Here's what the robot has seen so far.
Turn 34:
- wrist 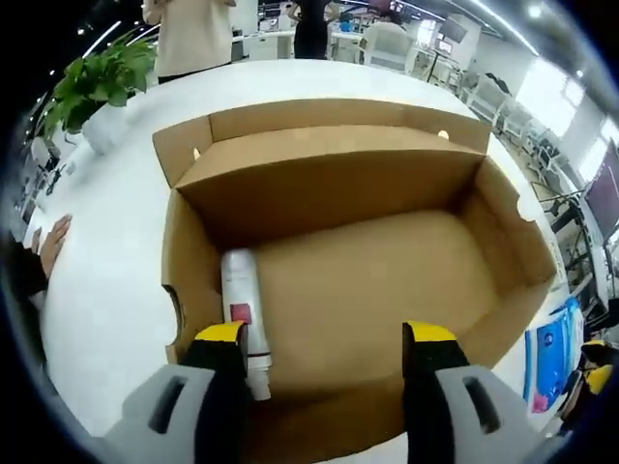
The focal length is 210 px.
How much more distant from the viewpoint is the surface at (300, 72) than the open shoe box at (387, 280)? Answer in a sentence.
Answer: The distance from the camera to the surface at (300, 72) exceeds that to the open shoe box at (387, 280) by 29.0 cm.
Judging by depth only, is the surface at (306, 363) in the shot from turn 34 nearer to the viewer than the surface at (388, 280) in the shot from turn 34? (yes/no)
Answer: yes
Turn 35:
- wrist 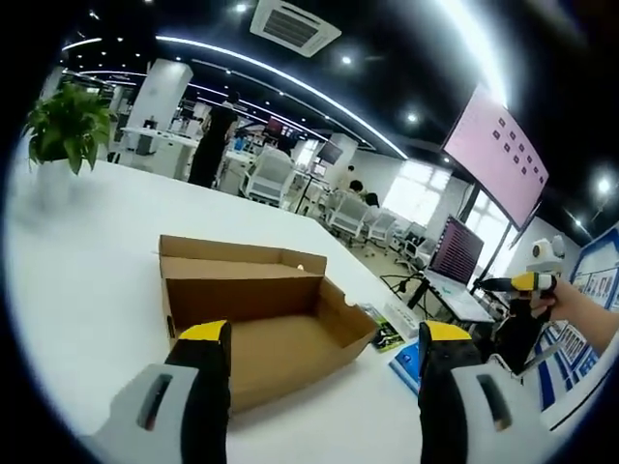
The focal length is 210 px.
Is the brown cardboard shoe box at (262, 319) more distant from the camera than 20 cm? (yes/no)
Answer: yes
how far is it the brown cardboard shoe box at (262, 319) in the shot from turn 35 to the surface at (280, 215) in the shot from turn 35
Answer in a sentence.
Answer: The actual distance between the brown cardboard shoe box at (262, 319) in the shot from turn 35 and the surface at (280, 215) in the shot from turn 35 is close to 71.1 cm.
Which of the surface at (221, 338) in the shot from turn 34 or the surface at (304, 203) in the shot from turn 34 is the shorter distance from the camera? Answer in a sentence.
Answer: Comparing the surface at (221, 338) in the shot from turn 34 and the surface at (304, 203) in the shot from turn 34, the smaller distance from the camera belongs to the surface at (221, 338) in the shot from turn 34.
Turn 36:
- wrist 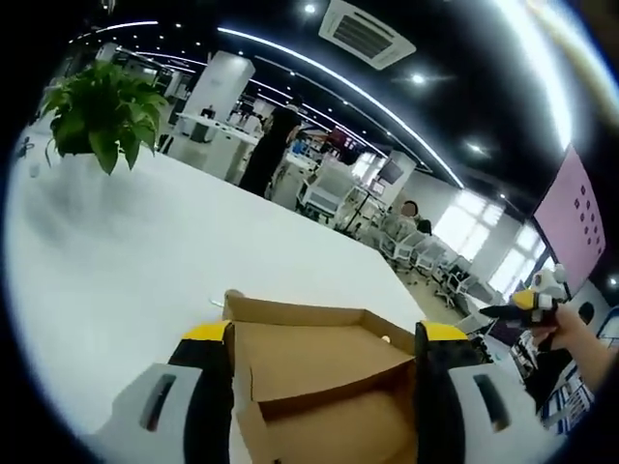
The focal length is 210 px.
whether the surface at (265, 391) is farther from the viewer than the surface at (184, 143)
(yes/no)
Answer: no
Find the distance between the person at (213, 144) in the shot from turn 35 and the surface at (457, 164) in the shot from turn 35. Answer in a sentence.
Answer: The vector from the person at (213, 144) in the shot from turn 35 to the surface at (457, 164) in the shot from turn 35 has a length of 260.5 cm.
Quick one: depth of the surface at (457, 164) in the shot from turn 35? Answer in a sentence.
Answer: Relative to the camera, the surface at (457, 164) in the shot from turn 35 sits at a depth of 56.2 cm.
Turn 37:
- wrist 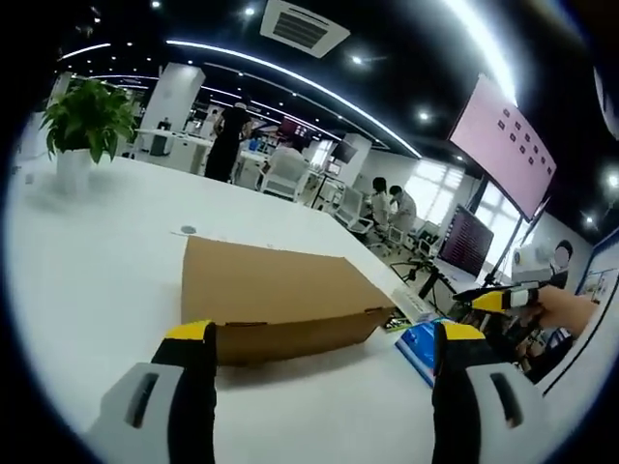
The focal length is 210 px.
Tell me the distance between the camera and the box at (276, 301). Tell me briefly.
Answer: The box at (276, 301) is at a depth of 21.2 cm.
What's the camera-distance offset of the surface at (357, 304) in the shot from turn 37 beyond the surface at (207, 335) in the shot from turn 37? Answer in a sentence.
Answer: The extra depth of the surface at (357, 304) in the shot from turn 37 over the surface at (207, 335) in the shot from turn 37 is 18.5 cm.
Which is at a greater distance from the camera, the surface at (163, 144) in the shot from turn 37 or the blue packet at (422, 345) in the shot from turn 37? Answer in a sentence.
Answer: Out of the surface at (163, 144) in the shot from turn 37 and the blue packet at (422, 345) in the shot from turn 37, the one further from the camera is the surface at (163, 144) in the shot from turn 37.
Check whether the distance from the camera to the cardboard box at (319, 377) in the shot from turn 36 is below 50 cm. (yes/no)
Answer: yes
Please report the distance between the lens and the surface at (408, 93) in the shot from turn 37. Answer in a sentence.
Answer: The distance between the lens and the surface at (408, 93) in the shot from turn 37 is 264.6 cm.
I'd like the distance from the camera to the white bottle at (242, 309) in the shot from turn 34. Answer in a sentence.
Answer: As far as I can tell, the white bottle at (242, 309) in the shot from turn 34 is 13.6 cm from the camera.
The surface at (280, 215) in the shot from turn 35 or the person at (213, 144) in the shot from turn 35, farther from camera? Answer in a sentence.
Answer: Given the surface at (280, 215) in the shot from turn 35 and the person at (213, 144) in the shot from turn 35, the farther one from the lens is the person at (213, 144) in the shot from turn 35.
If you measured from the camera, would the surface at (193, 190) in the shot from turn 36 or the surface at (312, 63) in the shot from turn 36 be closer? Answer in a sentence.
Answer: Depth-wise, of the surface at (193, 190) in the shot from turn 36 and the surface at (312, 63) in the shot from turn 36, the nearer is the surface at (193, 190) in the shot from turn 36.
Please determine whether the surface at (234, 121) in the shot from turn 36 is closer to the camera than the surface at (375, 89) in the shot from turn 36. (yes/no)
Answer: no
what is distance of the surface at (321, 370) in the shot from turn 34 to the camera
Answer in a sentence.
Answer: In camera coordinates, the surface at (321, 370) in the shot from turn 34 has a depth of 13.1 cm.
